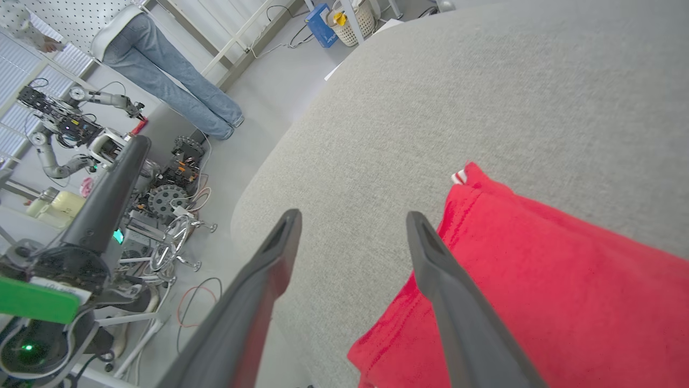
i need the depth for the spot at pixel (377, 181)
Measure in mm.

265 mm.

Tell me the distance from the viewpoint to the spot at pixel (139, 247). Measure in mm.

1543 mm.

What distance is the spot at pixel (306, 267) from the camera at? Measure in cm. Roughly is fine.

28 cm.

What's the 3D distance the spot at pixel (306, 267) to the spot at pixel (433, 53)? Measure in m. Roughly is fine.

0.29 m.

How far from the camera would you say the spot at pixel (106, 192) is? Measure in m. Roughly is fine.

0.17 m.

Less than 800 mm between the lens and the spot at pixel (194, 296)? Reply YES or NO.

NO.

